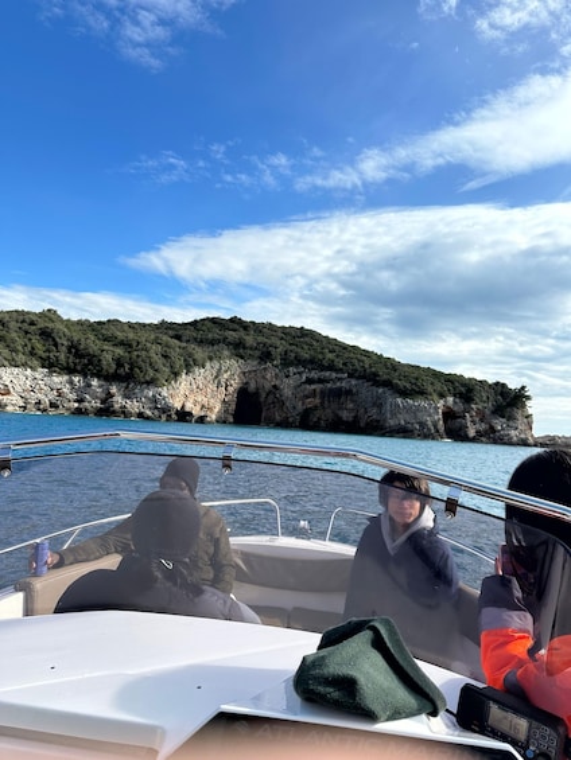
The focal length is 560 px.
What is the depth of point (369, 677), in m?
1.198
